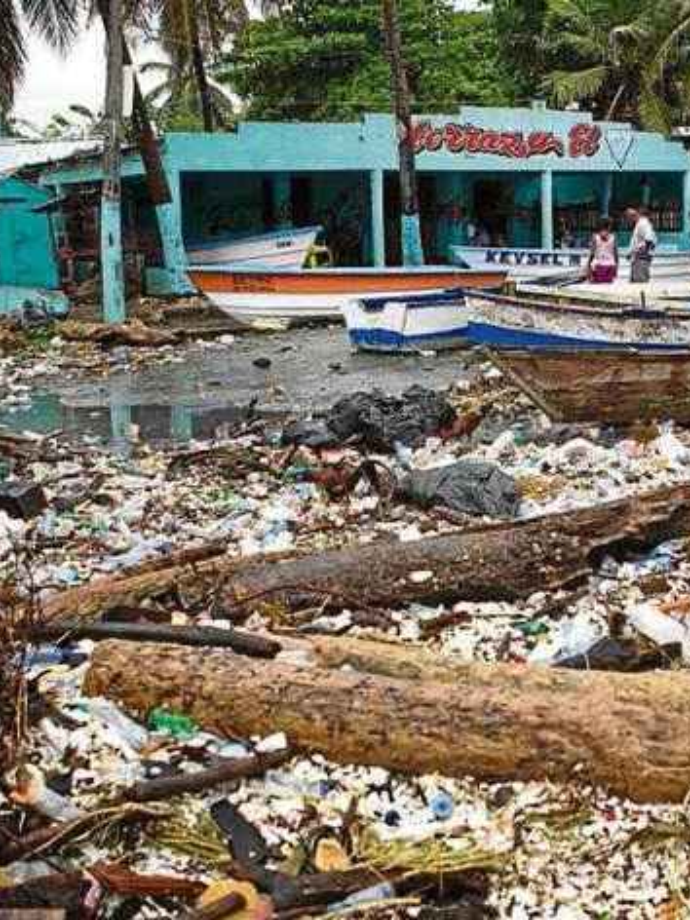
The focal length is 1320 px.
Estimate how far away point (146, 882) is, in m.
3.490
